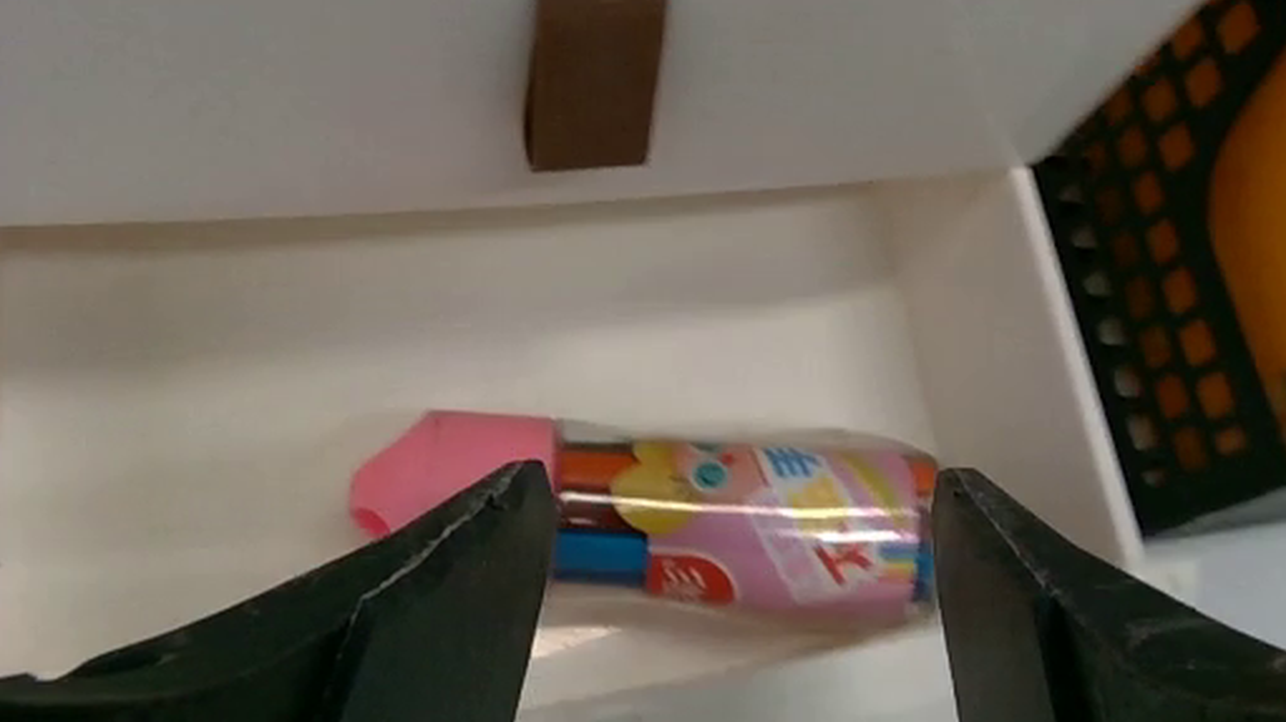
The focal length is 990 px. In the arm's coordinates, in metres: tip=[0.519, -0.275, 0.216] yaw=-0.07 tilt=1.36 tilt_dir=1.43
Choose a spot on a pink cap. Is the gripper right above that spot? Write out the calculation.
Pink cap: pixel (454, 449)
Going straight down, the gripper lands at: (640, 598)
Gap right in the image ≈ -0.042 m
Gap up in the image ≈ 0.029 m
Image right, in the arm's axes = (cos(yaw), sin(yaw)) = (cos(-0.07), sin(-0.07)) = (0.998, -0.070)
Image up, in the arm's axes = (-sin(yaw), cos(yaw)) = (0.070, 0.998)
Move = gap right × image right + gap up × image up = -0.042 × (0.998, -0.070) + 0.029 × (0.070, 0.998) = (-0.040, 0.032) m
Target = tip + move = (0.519, -0.275) + (-0.040, 0.032) = (0.479, -0.243) m
Distance to move = √((-0.040)² + 0.032²) = 0.051 m
Lined up (within 0.02 m)? 0.051 ≥ 0.02, so no
